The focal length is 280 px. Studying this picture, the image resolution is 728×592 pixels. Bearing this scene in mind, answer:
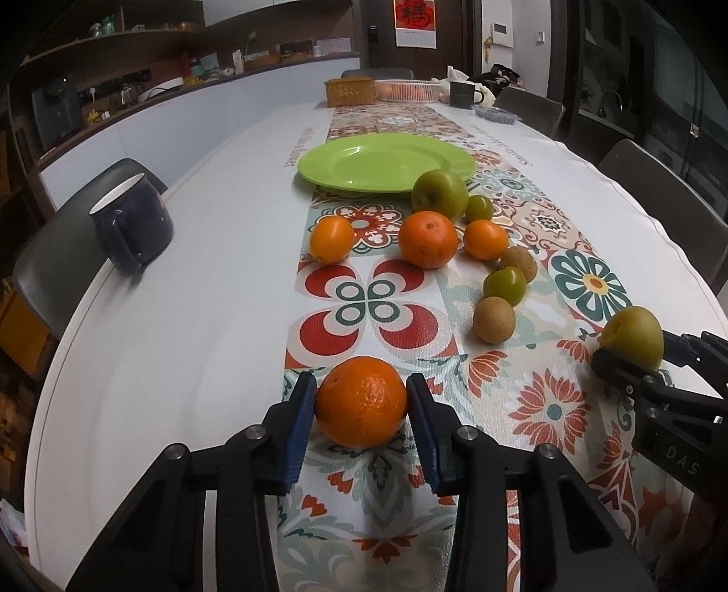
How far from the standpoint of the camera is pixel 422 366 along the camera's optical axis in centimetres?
14.8

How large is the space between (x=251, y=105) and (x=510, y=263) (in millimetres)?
2076

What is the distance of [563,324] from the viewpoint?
0.511 feet

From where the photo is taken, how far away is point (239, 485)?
53 mm

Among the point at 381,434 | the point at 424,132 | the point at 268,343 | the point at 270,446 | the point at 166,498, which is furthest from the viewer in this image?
the point at 424,132

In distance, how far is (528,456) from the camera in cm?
6.5

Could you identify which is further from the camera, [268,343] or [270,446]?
[268,343]

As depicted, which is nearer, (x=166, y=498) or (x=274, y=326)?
(x=166, y=498)

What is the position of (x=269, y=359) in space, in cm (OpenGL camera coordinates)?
(-5.4, -2.9, -15.7)

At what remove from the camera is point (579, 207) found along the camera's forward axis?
26.5cm

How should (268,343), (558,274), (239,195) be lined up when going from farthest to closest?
(239,195) → (558,274) → (268,343)

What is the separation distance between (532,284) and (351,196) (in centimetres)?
19.4

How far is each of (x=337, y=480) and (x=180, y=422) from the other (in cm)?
9.8

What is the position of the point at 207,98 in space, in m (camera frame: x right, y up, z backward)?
(-0.879, 1.207, -1.075)

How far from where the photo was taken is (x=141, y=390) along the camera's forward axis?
143 millimetres

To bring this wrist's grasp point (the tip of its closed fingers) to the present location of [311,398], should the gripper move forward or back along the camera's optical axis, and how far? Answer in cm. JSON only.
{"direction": "back", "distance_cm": 2.7}

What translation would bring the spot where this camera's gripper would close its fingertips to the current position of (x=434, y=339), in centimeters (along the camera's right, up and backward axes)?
(4.3, 1.7, -2.7)

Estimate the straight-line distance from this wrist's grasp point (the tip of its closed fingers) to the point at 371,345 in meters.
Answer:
0.032

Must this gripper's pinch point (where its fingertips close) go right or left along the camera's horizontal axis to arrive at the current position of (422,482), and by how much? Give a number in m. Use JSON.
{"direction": "right", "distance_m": 0.028}

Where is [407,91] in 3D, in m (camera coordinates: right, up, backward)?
(0.156, 0.723, -0.713)

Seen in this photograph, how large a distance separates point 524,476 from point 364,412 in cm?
6.0

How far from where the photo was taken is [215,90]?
113.0cm

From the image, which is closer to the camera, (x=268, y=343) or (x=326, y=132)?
(x=268, y=343)

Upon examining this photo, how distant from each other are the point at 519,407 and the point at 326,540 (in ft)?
0.382

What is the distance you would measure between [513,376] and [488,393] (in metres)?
0.020

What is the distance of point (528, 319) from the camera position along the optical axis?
0.161m

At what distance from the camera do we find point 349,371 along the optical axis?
0.356ft
